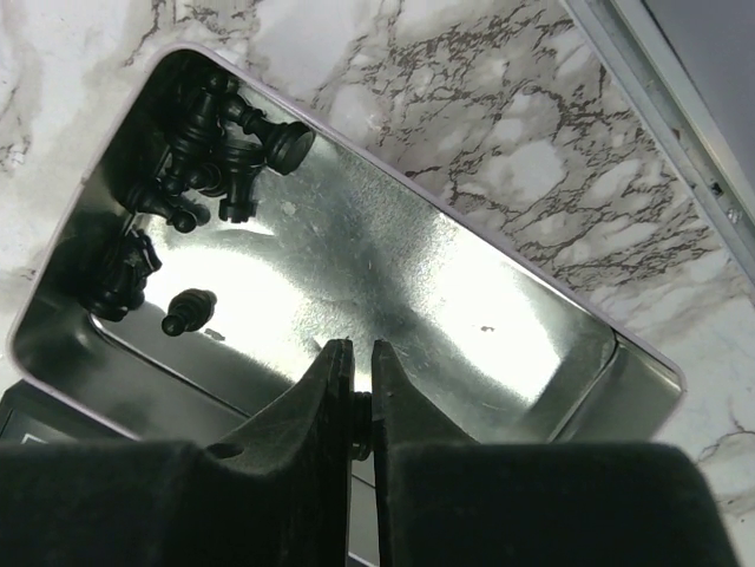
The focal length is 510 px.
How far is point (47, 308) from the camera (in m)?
0.163
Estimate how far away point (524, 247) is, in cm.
20.1
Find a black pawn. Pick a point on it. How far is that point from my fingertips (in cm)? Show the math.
Where the fingertips would meet: pixel (363, 351), depth ≈ 14.9 cm
Black pawn: pixel (192, 304), depth ≈ 19.4 cm
Ahead = object depth - fingertip depth = 19.4 - 14.9 = 4.5 cm
Right of the fingertips ≈ -6.7 cm
Down from the fingertips ≈ -1.2 cm
Total distance = √(ahead² + right² + down²) = √(4.5² + (-6.7)² + (-1.2)²) = 8.2 cm
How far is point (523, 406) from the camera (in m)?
0.213
